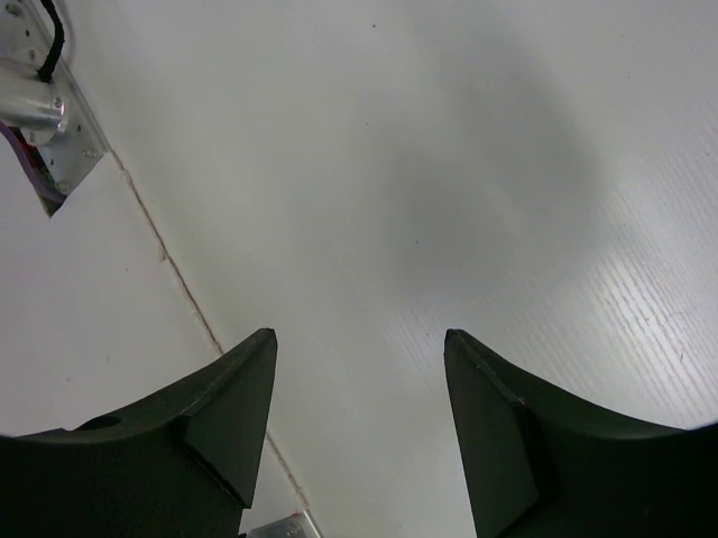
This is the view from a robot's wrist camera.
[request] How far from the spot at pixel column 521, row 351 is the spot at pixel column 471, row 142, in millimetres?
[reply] 153 millimetres
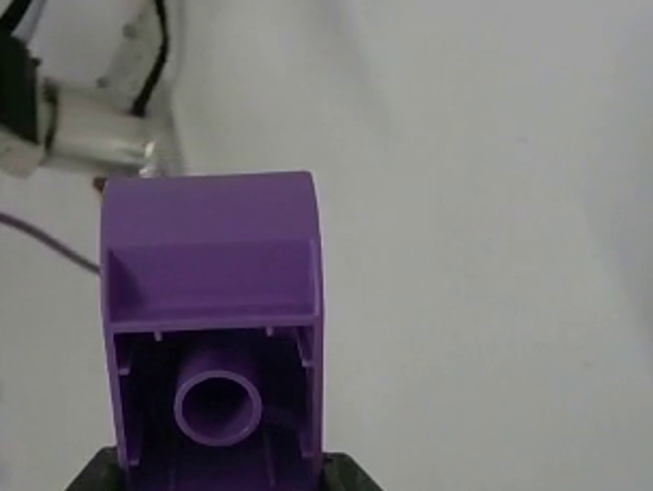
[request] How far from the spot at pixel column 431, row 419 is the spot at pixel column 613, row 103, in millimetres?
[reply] 150 millimetres
